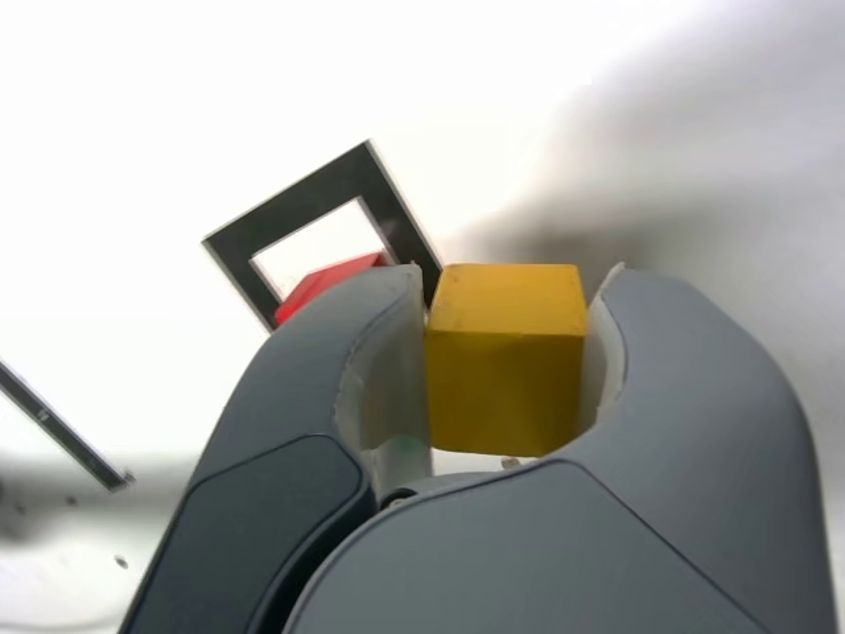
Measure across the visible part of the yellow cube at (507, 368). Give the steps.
True size ≈ 5.5 cm
Edge pixels: (507, 264), (507, 455)
Size in pixels = 455 - 264 = 191 px
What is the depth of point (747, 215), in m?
0.201
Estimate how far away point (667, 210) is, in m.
0.205
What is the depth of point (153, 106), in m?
0.216
